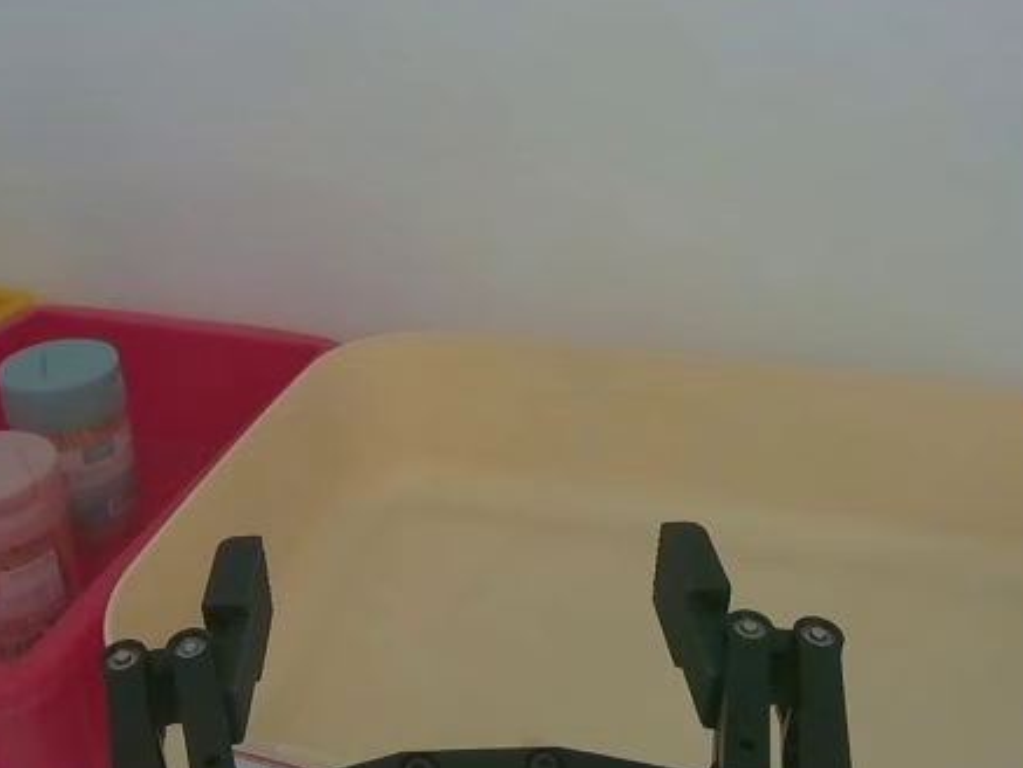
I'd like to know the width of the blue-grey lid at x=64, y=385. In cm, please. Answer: about 4.7 centimetres
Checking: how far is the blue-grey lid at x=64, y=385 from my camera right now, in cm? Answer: about 36.8 centimetres
